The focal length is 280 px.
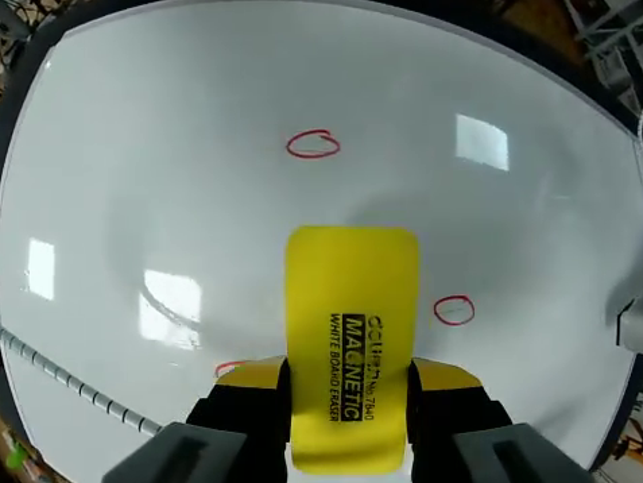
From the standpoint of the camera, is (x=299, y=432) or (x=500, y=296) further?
(x=500, y=296)

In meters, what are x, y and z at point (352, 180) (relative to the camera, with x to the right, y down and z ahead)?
(0.020, -0.040, 0.182)

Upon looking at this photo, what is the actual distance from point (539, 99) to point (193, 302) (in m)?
0.351

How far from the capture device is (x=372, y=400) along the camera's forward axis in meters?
0.089

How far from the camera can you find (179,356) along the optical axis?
0.172m

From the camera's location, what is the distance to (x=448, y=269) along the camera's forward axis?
0.183 m

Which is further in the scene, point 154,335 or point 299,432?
point 154,335

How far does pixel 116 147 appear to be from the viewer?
6.89 inches

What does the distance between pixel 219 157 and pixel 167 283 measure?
9.3 centimetres

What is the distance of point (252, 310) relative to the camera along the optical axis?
17.6cm

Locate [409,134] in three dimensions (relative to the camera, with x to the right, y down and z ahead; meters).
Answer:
(0.061, -0.076, 0.185)

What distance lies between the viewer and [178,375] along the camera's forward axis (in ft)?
0.562

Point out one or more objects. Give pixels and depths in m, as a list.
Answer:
- eraser (353, 342): 0.091 m

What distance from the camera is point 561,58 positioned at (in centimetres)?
19.8

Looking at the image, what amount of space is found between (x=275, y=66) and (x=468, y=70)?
16.2cm

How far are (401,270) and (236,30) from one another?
9.05 inches

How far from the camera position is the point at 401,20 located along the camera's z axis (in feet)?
0.617

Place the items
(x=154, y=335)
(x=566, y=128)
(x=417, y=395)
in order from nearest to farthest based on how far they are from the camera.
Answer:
(x=417, y=395) → (x=154, y=335) → (x=566, y=128)
